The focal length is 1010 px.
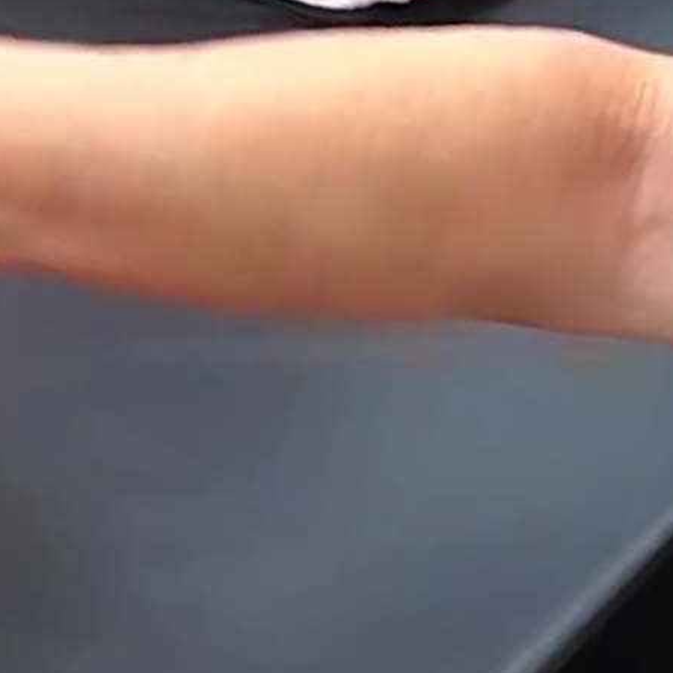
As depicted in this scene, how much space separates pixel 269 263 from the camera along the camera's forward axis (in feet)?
0.895

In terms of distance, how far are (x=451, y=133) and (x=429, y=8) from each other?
700 mm

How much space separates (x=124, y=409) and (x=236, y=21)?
53.8 cm

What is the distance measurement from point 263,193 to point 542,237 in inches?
3.09

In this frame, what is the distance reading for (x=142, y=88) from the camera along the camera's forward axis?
25.0cm

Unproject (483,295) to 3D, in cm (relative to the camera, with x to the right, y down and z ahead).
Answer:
(4.3, -1.2, 29.5)

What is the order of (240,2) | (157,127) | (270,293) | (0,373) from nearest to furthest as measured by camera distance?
(157,127) < (270,293) < (0,373) < (240,2)

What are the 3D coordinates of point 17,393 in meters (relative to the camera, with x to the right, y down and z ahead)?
(-0.153, 0.027, 0.492)

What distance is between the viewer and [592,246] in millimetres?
279

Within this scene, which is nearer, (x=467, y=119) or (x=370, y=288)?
(x=467, y=119)

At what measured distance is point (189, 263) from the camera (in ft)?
0.891

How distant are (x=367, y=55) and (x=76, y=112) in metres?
0.079

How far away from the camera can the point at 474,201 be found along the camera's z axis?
0.270 m

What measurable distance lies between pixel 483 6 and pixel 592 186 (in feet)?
2.391

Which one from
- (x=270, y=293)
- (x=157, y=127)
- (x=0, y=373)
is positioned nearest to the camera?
(x=157, y=127)

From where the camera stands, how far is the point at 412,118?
261 millimetres

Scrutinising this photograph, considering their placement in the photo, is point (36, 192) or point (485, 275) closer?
point (36, 192)

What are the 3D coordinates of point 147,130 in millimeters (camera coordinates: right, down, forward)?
(-46, -50, 250)

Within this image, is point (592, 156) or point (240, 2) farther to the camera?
point (240, 2)

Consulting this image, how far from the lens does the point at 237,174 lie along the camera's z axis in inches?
10.11

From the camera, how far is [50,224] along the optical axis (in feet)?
0.853

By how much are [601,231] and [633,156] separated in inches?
0.86

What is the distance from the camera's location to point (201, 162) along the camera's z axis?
0.832 ft
